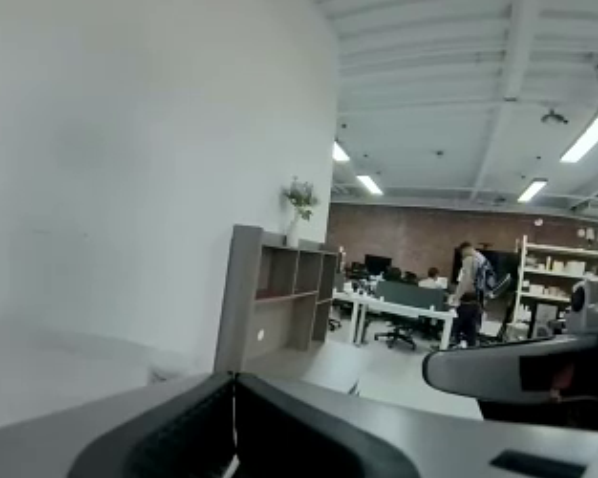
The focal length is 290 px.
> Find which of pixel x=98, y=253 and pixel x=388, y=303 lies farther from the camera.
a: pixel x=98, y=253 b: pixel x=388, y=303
b: pixel x=388, y=303
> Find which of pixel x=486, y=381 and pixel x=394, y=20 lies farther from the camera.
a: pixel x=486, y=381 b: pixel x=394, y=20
b: pixel x=394, y=20
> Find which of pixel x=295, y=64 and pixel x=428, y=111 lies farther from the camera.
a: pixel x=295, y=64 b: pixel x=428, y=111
b: pixel x=428, y=111
